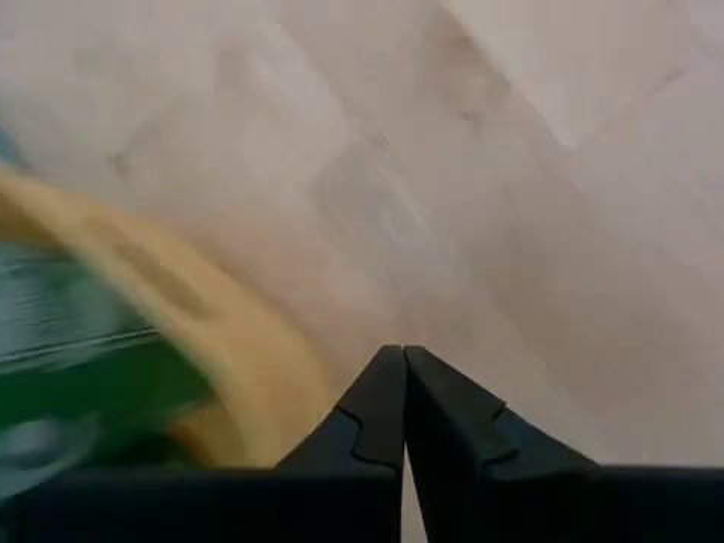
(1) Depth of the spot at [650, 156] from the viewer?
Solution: 14.6 cm from the camera.
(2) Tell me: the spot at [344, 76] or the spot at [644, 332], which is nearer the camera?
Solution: The spot at [644, 332] is closer.
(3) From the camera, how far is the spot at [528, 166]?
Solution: Somewhere near 15.5 cm.
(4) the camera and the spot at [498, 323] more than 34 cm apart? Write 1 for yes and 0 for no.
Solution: 0
